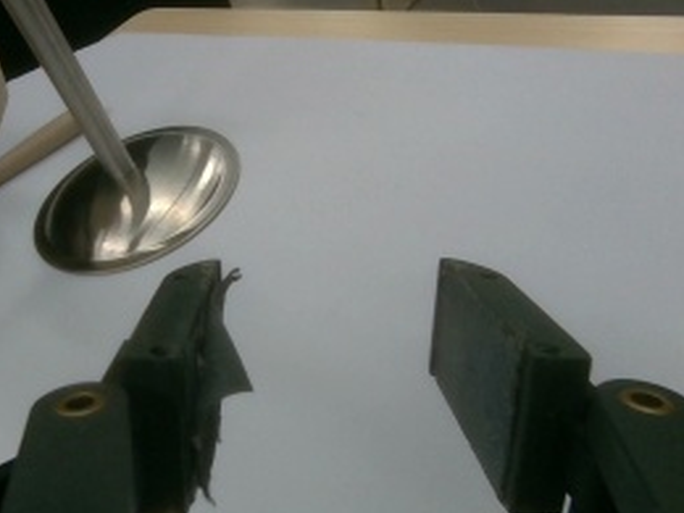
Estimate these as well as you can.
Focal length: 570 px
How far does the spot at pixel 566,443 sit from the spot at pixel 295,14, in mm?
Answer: About 569 mm
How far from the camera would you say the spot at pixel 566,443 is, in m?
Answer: About 0.075 m
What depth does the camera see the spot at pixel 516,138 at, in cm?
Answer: About 35.0 cm
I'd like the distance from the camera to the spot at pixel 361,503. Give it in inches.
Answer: About 8.5 in
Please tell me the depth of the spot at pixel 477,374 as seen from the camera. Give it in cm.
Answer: About 8.7 cm
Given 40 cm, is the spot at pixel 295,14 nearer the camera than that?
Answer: No
